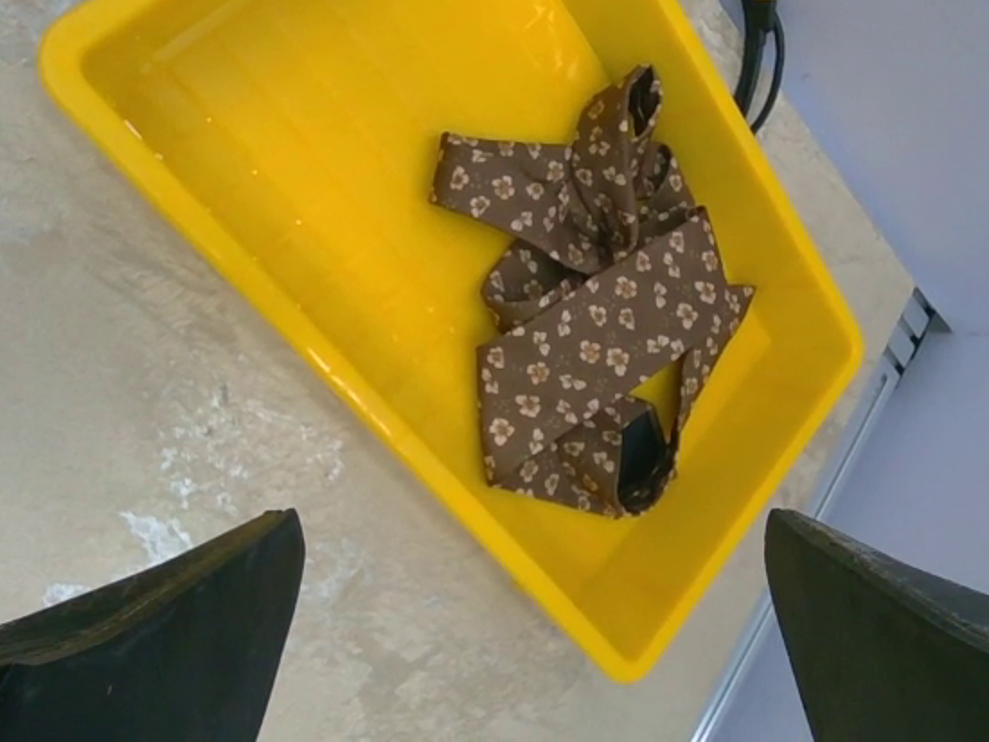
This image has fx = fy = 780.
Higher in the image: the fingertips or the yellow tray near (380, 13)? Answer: The yellow tray near (380, 13) is higher in the image.
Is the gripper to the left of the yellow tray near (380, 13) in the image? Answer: No
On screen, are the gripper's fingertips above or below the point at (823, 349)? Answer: The gripper's fingertips appear below the point at (823, 349) in the image.
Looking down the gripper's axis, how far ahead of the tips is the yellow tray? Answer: Around 28.2 centimeters forward.
